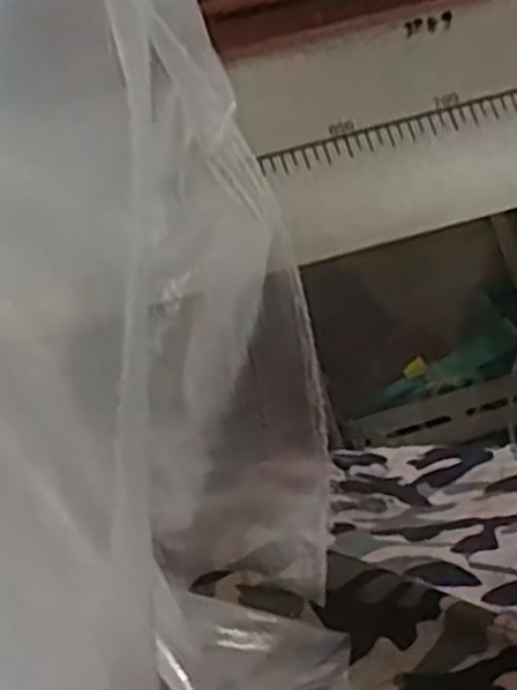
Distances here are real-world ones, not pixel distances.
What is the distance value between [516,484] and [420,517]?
0.083 metres

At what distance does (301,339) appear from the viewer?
38.7 cm

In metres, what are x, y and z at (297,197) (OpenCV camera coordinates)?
(0.019, -0.064, 0.409)

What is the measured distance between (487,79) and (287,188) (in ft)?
0.367

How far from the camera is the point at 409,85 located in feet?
1.409

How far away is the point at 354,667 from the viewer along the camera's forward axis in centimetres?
46.2

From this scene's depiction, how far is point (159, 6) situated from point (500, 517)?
425mm

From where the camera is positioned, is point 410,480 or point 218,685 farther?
point 410,480

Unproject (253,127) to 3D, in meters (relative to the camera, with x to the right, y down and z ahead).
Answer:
(0.000, -0.096, 0.422)

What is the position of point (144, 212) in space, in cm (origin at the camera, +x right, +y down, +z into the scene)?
(-4.1, -4.7, 35.1)

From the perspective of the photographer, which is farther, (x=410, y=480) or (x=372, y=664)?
(x=410, y=480)

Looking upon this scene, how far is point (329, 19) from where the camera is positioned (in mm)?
455

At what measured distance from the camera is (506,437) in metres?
1.031

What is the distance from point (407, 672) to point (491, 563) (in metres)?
0.131

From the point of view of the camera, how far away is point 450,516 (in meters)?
0.618

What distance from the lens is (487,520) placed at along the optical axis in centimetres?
60.7

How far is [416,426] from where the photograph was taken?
1.076 metres

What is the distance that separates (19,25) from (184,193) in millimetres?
75

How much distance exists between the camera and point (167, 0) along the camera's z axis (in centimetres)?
32.7

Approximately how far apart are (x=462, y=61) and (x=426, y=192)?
0.070 m
